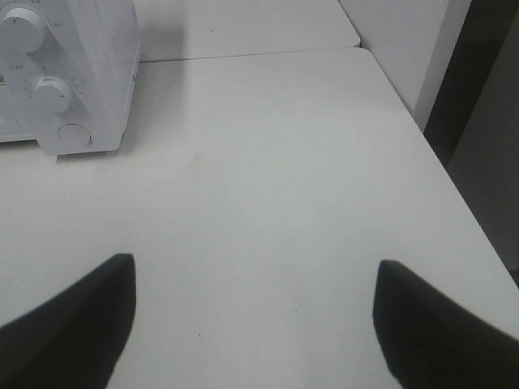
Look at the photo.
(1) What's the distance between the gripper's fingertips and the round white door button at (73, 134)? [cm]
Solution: Measured at the fingertips, my distance to the round white door button at (73, 134) is 44.4 cm.
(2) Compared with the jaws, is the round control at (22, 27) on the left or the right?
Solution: Compared with the jaws, the round control at (22, 27) is off to the left.
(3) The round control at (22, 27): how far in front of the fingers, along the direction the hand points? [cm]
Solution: For the fingertips to be even with the round control at (22, 27), the arm must advance 31.0 cm.
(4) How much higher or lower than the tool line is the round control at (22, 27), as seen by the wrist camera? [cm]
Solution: Viewed through the wrist-mounted camera, the round control at (22, 27) is displaced vertically from the gripper's boresight by 6.9 cm up.
